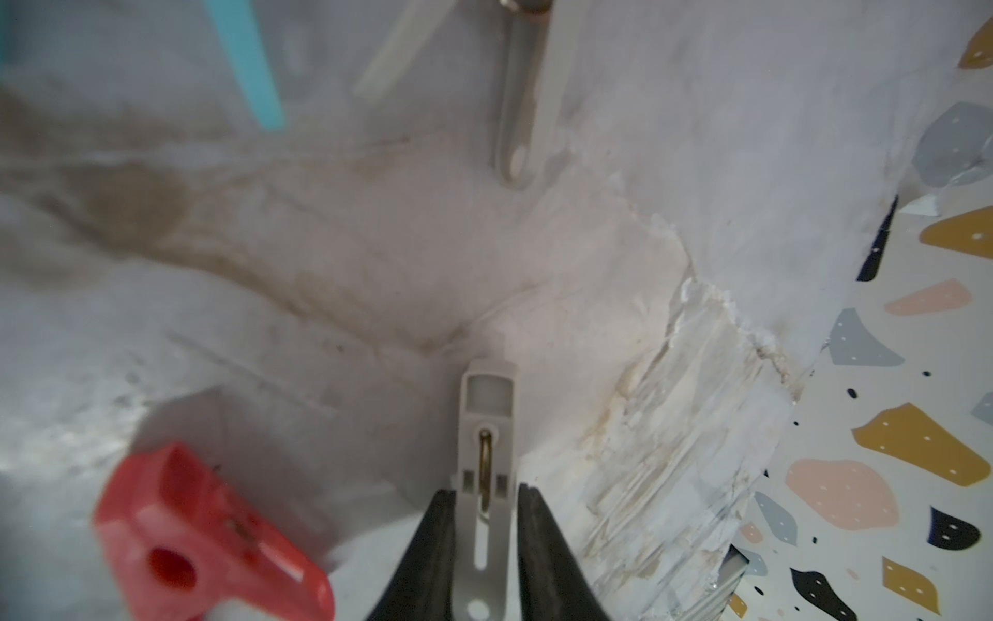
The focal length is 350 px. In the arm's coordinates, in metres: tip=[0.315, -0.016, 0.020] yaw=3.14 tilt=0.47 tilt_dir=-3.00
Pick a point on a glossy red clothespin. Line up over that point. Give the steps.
Glossy red clothespin: at (204, 538)
Spot straight below the gripper: (478, 482)
Offset right in the picture ≈ -0.055 m
Offset up in the picture ≈ 0.028 m (as if seen from straight overhead; perspective puts the point's pixel below the landing spot)
Picture right, in the arm's axes = (cos(yaw), sin(yaw)) = (cos(3.14), sin(3.14)) = (-1.000, 0.002)
Picture up, in the arm's axes = (-sin(yaw), cos(yaw)) = (-0.002, -1.000)
Move = offset right * picture right + offset up * picture up = -0.055 * (-1.000, 0.002) + 0.028 * (-0.002, -1.000) = (0.055, -0.028) m
Goal = tip + move = (0.315, -0.016) + (0.055, -0.028) = (0.370, -0.044) m
Length of the move = sqrt(0.055^2 + (-0.028)^2) = 0.062 m
Lined up before moving (within 0.02 m)? 0.062 >= 0.02, so no
